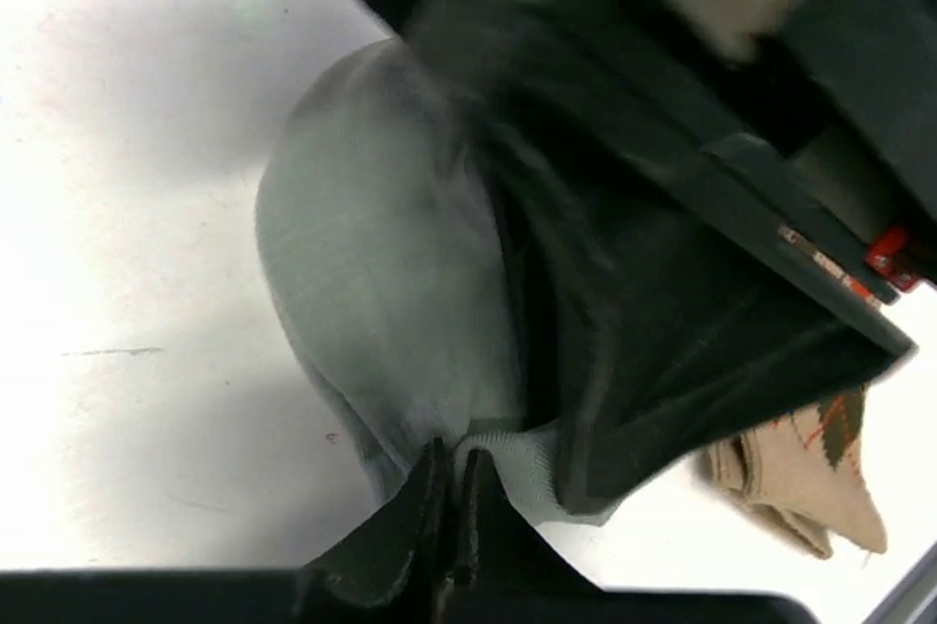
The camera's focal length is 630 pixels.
How much do the fingers need to go left or right to get in line with the tan sock @ (790, 470)? Reply in plain English.
Laterally, the tan sock @ (790, 470) lies away from the gripper tips by 10.2 centimetres to the right.
If the gripper moves 4 centimetres in the direction it points, is it still short of the tan sock @ (790, 470), or not?
No.
